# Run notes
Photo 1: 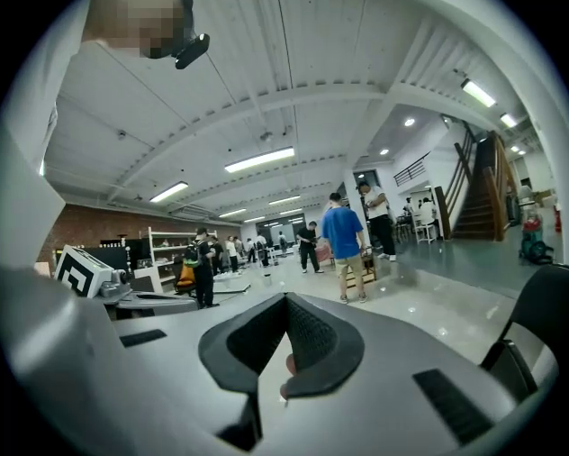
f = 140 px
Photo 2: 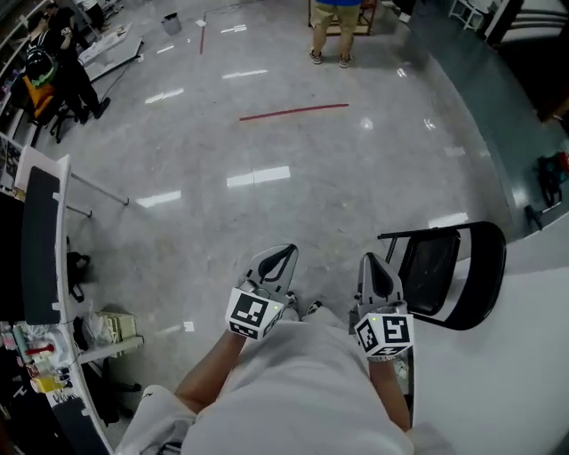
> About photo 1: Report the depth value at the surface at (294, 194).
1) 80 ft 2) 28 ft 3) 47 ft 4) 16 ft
4) 16 ft
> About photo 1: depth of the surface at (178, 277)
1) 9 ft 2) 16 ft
1) 9 ft
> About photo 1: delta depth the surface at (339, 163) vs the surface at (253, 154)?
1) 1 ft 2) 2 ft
2) 2 ft
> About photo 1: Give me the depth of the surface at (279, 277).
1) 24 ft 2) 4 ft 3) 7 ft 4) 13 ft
4) 13 ft
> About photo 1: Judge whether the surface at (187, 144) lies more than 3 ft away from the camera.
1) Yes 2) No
1) Yes
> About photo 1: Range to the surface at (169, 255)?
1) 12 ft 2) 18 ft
1) 12 ft
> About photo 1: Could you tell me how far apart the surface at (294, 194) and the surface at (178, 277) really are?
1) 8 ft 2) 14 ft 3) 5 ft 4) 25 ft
2) 14 ft
